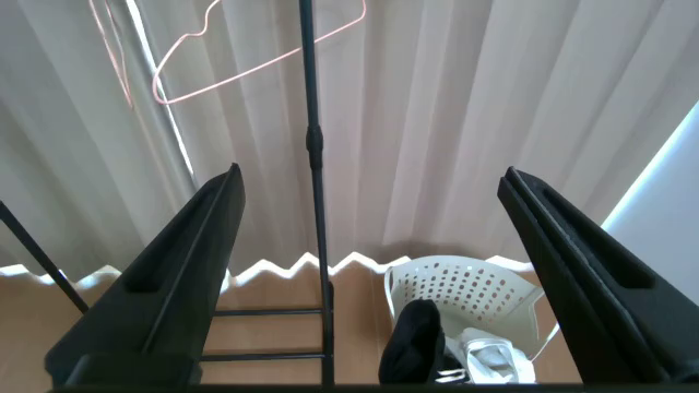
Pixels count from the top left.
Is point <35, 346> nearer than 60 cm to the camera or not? No.
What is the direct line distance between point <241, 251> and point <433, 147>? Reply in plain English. 79.4 cm
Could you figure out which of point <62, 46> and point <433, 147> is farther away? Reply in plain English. My answer is point <433, 147>.
